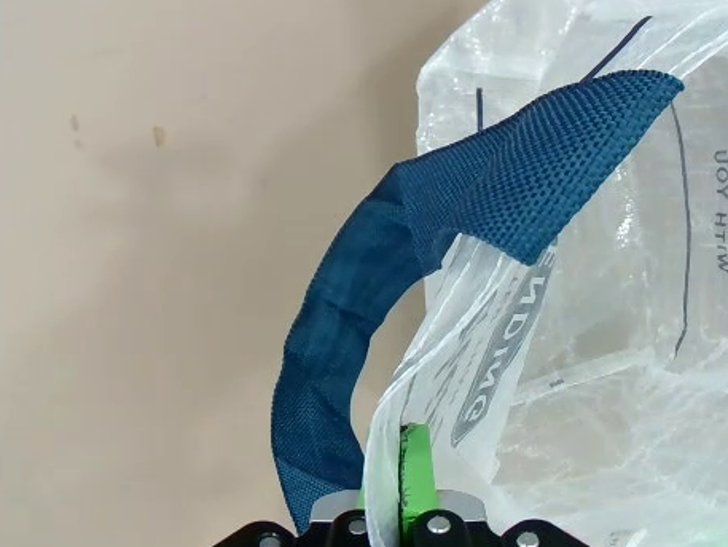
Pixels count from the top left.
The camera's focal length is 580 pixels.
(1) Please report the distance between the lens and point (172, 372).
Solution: roughly 35.9 centimeters
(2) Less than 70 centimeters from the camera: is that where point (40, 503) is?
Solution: yes
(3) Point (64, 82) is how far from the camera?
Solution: roughly 32.6 centimeters
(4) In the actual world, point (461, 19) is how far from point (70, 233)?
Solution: roughly 29.0 centimeters
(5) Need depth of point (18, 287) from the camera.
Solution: roughly 33.7 centimeters
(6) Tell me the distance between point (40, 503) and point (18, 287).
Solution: roughly 15.9 centimeters
